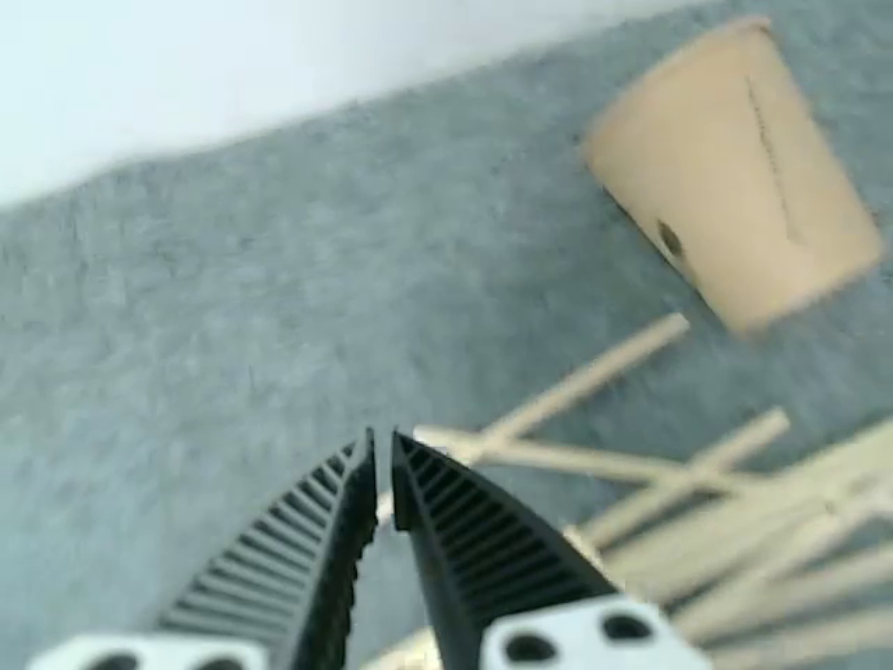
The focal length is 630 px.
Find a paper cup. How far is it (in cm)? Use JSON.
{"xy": [712, 152], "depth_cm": 19.5}
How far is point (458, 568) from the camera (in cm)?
9.0
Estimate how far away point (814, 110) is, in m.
0.260
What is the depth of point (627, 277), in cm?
24.9
